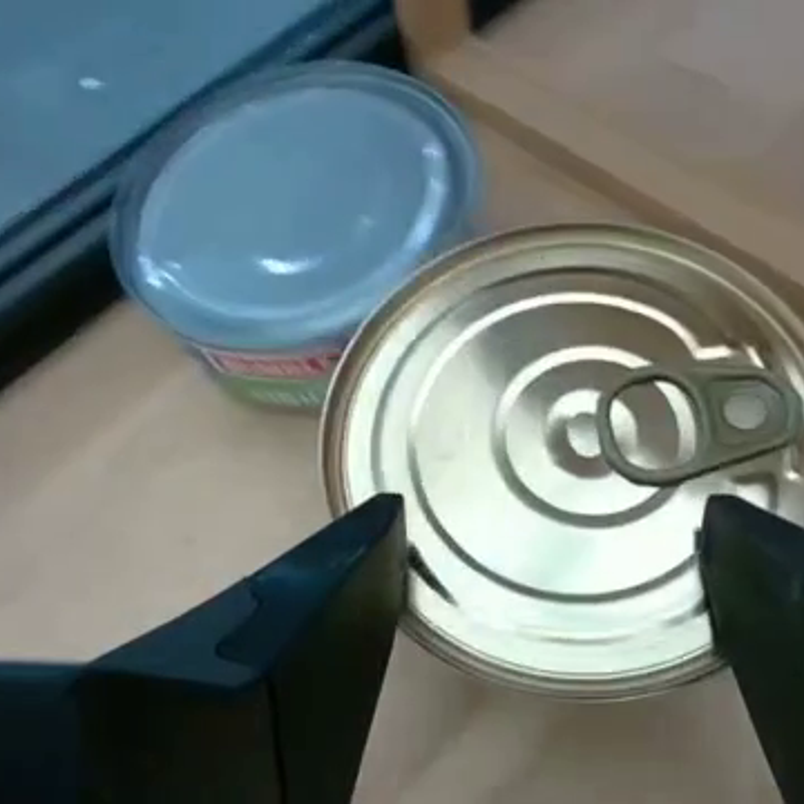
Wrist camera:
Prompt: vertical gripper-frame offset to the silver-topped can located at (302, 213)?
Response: up: 4.2cm

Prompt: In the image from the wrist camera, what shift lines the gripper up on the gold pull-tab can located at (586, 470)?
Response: right: 0.7cm; up: 0.8cm

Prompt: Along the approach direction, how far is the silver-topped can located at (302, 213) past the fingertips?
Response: 6.9cm

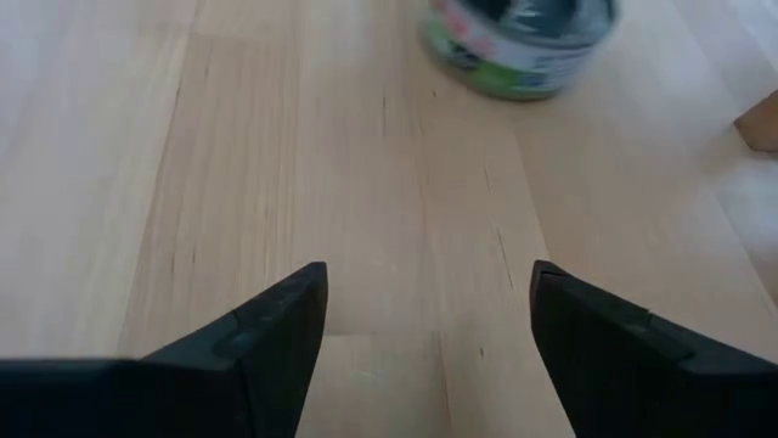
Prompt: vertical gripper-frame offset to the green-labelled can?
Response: up: 6.9cm

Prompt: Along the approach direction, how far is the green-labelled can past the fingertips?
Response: 8.4cm

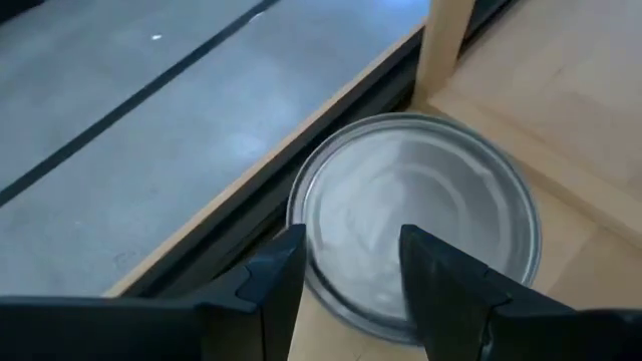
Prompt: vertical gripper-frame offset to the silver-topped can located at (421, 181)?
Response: up: 1.7cm

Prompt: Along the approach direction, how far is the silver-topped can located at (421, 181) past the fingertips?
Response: 1.3cm

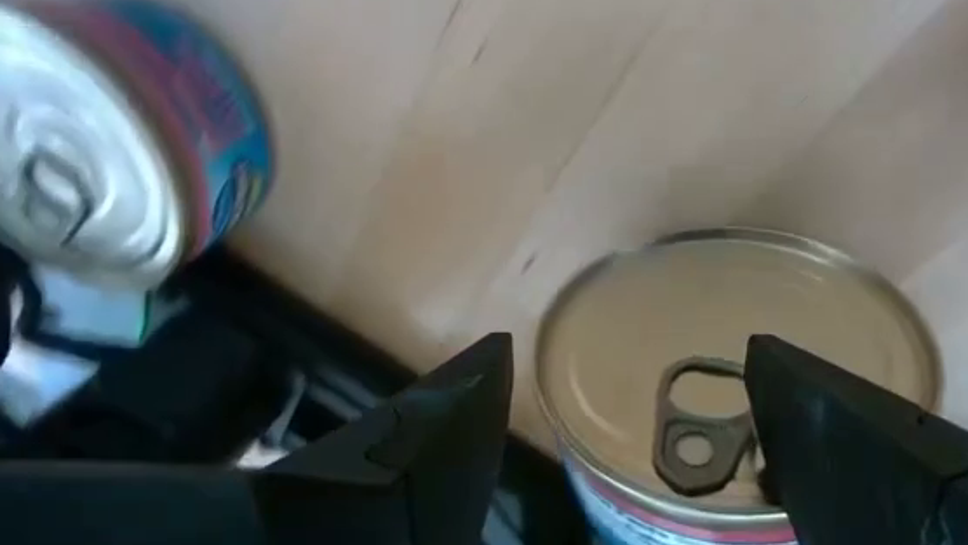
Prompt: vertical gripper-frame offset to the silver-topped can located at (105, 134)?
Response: up: 3.7cm

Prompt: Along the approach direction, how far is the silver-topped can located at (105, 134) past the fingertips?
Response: 5.0cm

